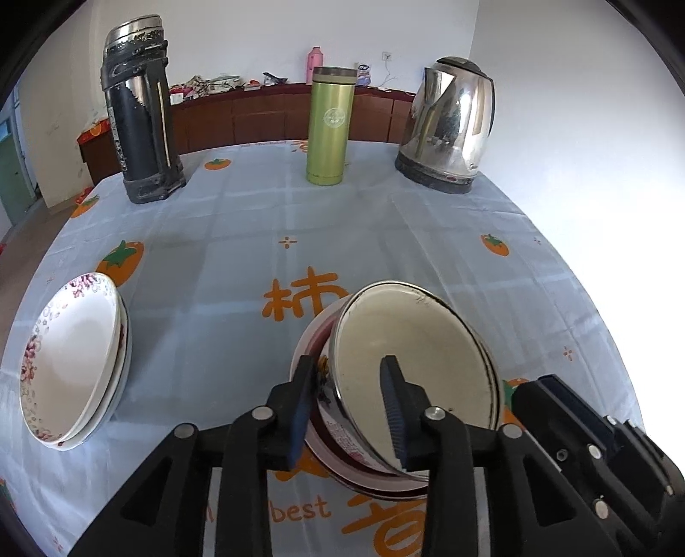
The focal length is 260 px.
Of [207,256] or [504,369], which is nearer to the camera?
[504,369]

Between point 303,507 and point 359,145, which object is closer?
point 303,507

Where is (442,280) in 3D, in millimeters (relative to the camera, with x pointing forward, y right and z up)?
(275, 107, 16)

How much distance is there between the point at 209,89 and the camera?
141.3cm

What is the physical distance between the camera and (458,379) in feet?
0.465

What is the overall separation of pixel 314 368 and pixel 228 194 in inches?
13.31

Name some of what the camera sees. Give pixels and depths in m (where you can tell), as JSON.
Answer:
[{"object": "persimmon-print tablecloth", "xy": [240, 240], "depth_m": 0.286}, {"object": "black thermos", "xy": [141, 112]}, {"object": "wooden sideboard", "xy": [274, 112], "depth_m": 1.570}, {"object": "cream enamel bowl", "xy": [411, 343], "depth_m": 0.156}, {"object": "steel kettle", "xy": [450, 124], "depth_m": 0.348}, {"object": "dark red bowl", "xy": [317, 339]}]

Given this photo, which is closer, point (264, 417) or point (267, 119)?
point (264, 417)

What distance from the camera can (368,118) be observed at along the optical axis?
1.716 meters

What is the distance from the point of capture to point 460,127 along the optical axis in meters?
0.347

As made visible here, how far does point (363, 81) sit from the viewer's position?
1.715m

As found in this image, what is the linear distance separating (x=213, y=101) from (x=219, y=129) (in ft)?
0.817

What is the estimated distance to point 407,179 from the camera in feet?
1.407

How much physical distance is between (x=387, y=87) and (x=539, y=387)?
254.0 cm

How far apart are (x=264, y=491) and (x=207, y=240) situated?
0.976 ft

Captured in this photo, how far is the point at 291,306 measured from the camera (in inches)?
9.26

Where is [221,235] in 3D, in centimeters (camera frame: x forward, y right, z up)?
(29.1, -15.0, 7.3)

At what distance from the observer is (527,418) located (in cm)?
8.3
